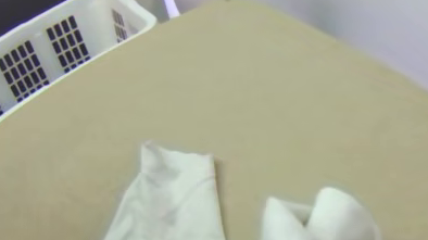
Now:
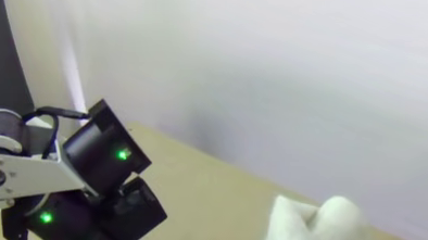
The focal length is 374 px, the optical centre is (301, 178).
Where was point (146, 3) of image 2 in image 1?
out of view
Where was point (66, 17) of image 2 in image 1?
out of view
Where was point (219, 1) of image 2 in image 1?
out of view
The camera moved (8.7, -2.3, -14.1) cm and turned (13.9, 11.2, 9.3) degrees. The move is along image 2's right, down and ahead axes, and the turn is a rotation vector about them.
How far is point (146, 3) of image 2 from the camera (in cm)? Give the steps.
Same point in image 1: out of view, so can't triangulate
Estimated depth ≈ 62.2 cm
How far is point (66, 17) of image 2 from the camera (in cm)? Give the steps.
Same point in image 1: out of view, so can't triangulate
Estimated depth ≈ 79.9 cm
